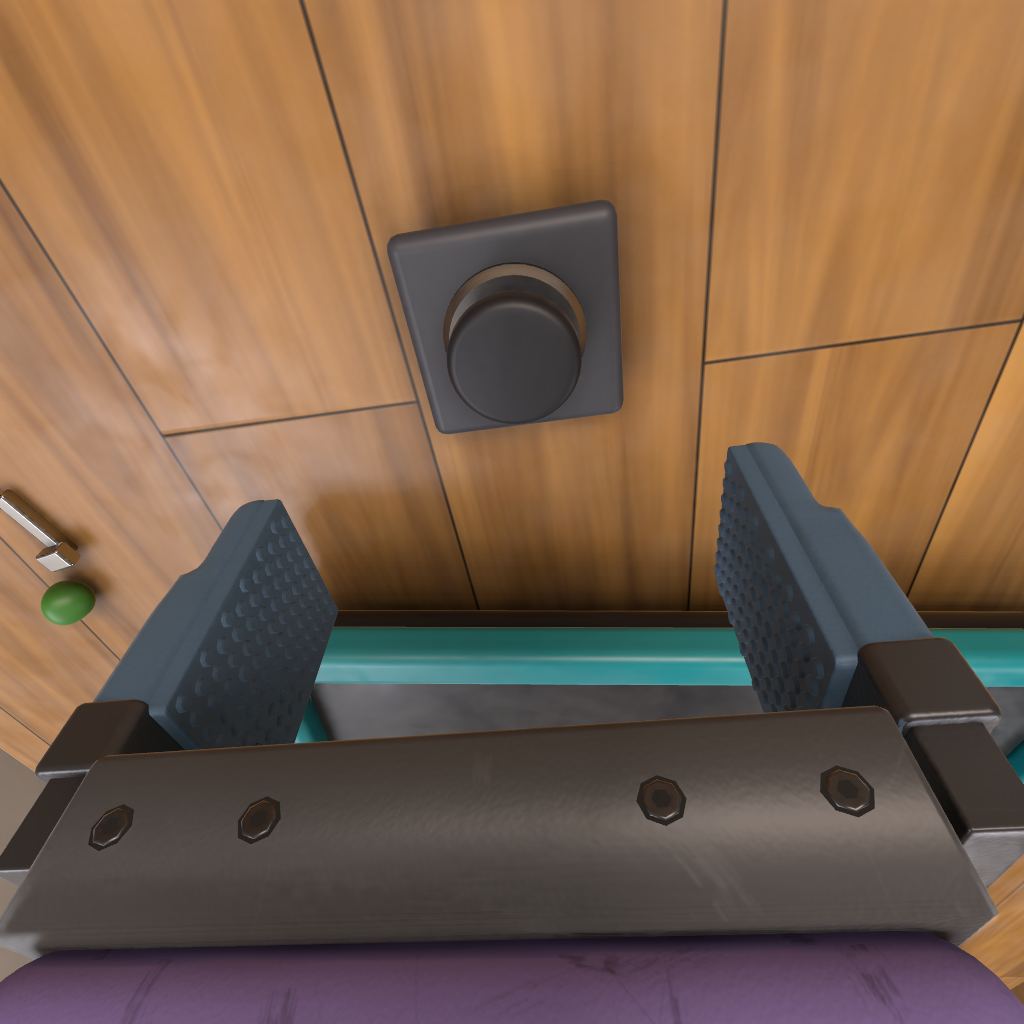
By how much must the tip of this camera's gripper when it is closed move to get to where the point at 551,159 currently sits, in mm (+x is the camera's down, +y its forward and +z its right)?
(-142, 87, 16)

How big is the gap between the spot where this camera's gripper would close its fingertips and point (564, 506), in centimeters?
19.8

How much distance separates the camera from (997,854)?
6.1 cm

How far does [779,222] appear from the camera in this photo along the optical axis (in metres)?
0.231

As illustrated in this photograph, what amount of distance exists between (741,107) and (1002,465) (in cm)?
23.8

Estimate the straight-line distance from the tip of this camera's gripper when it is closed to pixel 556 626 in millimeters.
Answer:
215

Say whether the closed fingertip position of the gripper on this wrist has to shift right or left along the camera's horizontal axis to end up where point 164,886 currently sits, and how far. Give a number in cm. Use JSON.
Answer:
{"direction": "left", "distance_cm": 3.5}

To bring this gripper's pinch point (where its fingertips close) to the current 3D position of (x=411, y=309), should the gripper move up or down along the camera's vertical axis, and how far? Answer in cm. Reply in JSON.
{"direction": "up", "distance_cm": 8.9}

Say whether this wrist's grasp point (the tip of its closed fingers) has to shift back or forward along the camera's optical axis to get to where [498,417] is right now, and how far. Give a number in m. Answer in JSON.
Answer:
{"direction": "forward", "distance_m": 0.098}

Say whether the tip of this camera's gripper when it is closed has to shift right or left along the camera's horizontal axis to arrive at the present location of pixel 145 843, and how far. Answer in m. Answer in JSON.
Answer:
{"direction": "left", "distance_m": 0.039}

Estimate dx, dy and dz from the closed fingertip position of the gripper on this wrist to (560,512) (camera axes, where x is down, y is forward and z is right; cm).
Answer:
(-0.6, 19.8, 2.9)

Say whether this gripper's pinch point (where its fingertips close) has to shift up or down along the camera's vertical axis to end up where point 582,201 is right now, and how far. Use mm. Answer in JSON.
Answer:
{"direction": "up", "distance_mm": 130}

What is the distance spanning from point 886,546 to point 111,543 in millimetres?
474

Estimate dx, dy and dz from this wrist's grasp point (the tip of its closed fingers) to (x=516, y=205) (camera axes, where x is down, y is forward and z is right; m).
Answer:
(-0.129, 0.097, 0.003)

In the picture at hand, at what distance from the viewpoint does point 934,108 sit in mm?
206

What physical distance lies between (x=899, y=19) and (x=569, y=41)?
111 mm

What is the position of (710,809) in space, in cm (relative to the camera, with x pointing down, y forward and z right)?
(2.9, 5.6, 2.0)

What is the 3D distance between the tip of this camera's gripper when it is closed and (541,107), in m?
0.173

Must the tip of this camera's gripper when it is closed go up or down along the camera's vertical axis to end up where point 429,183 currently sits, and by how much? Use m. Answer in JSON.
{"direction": "up", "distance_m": 0.136}

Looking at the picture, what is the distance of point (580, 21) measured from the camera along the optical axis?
19.2 cm
